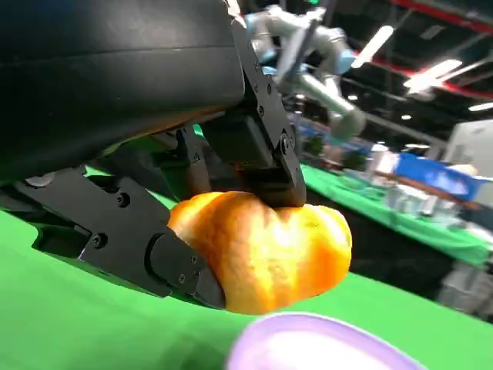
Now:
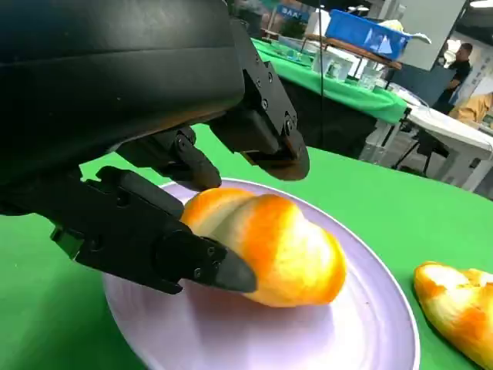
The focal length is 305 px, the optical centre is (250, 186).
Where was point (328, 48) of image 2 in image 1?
[397, 185]
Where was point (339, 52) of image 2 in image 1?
[409, 189]
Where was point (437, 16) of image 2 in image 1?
out of view
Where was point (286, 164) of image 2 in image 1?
moved
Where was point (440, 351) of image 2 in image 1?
out of view
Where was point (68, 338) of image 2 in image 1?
out of view
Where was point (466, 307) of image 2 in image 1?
out of view
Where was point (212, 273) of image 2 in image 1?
on the gripper
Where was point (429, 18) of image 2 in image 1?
out of view
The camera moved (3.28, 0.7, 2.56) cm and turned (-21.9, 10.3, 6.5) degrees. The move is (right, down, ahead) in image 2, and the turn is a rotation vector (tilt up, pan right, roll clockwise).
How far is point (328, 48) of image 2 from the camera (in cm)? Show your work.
In image 1: (397, 185)
Lens distortion: small
With the camera's turn undone = (397, 185) rotated by (21.9, -10.3, -6.5) degrees = (335, 52)
Shift in x = 335 - 328 = 7 px, too small to triangulate
Depth ≈ 85.3 cm
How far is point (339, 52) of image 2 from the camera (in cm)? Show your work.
In image 1: (409, 189)
Lens distortion: small
With the camera's turn undone = (409, 189) rotated by (21.9, -10.3, -6.5) degrees = (347, 56)
Shift in x = 347 - 339 = 8 px, too small to triangulate
Depth ≈ 84.9 cm
